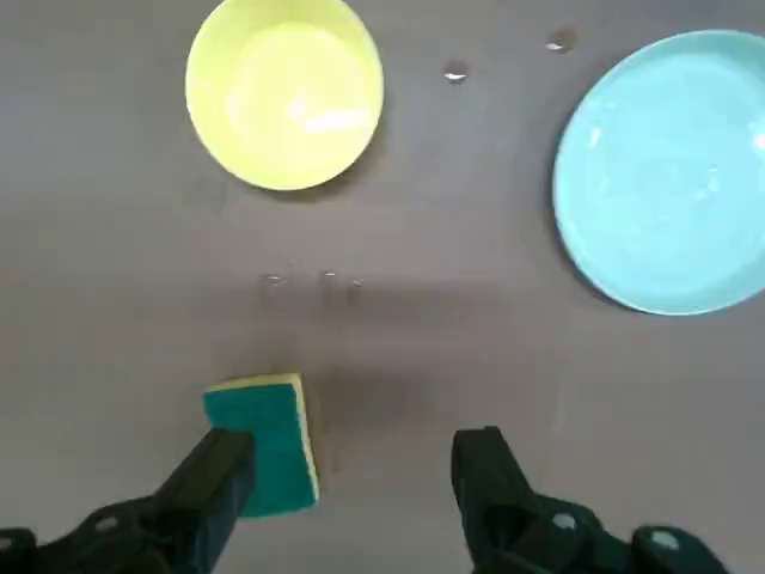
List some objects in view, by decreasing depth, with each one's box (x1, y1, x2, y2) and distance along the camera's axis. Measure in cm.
green sponge: [203, 373, 319, 517]; 33.2 cm
light blue plate: [553, 31, 765, 315]; 32.0 cm
yellow bowl: [185, 0, 384, 190]; 31.4 cm

